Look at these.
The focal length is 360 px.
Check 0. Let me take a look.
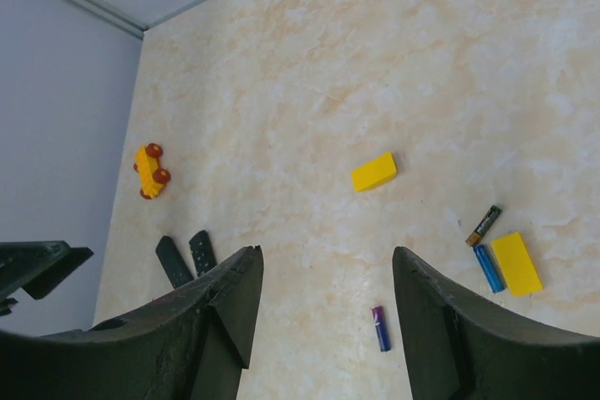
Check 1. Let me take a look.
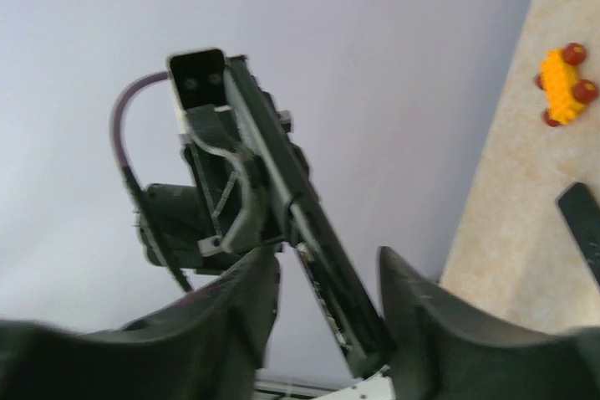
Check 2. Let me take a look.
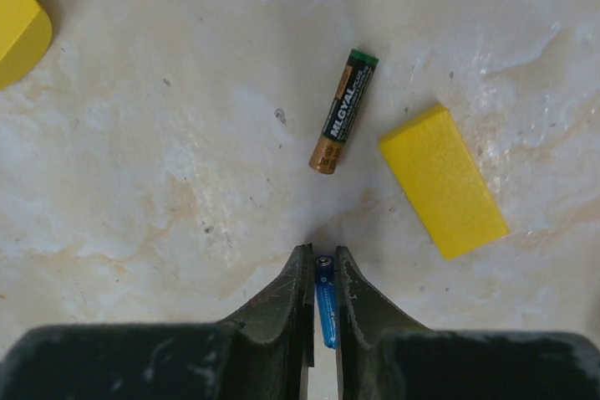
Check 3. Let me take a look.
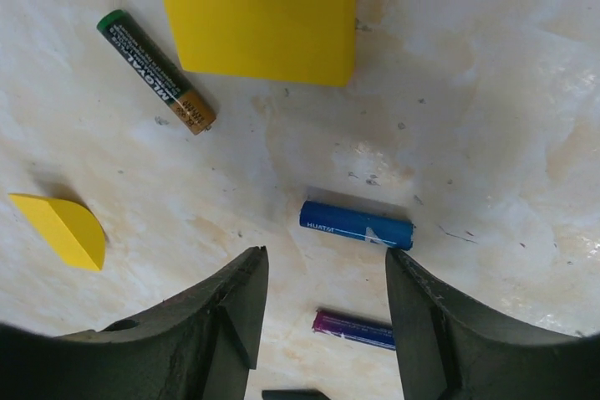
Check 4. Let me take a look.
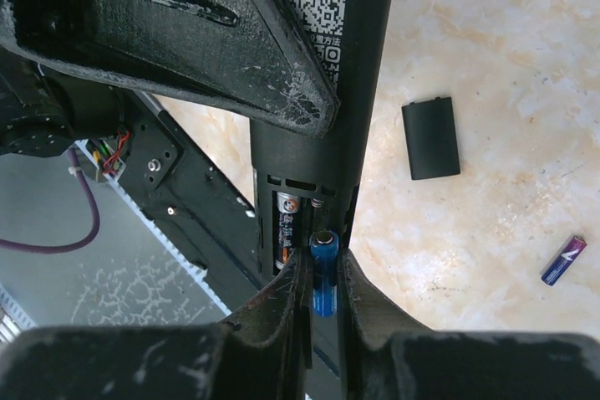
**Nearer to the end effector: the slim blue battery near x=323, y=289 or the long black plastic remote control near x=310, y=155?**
the slim blue battery

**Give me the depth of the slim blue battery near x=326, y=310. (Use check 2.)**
approximately 14.4 cm

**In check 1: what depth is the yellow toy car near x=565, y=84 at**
approximately 43.4 cm

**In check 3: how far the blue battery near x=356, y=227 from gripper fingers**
approximately 2.1 cm

